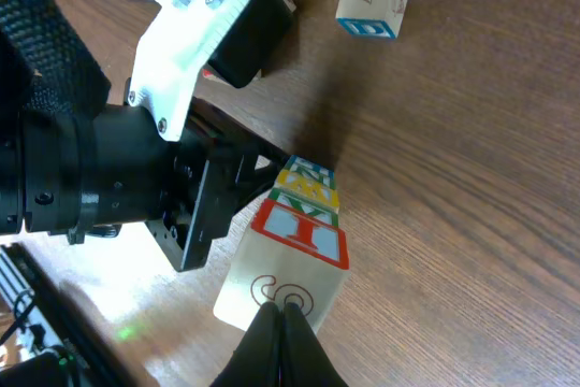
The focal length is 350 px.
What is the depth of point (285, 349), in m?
0.07
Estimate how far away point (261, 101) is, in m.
0.26
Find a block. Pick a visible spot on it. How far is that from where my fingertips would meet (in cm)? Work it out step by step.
Where the fingertips would meet: at (278, 320), depth ≈ 9.5 cm
Block: at (370, 17), depth ≈ 18.4 cm
Ahead = object depth - fingertip depth = 18.4 - 9.5 = 8.9 cm
Right of the fingertips ≈ 4.8 cm
Down from the fingertips ≈ -12.8 cm
Distance = √(ahead² + right² + down²) = √(8.9² + 4.8² + (-12.8)²) = 16.3 cm
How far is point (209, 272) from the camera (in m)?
0.30
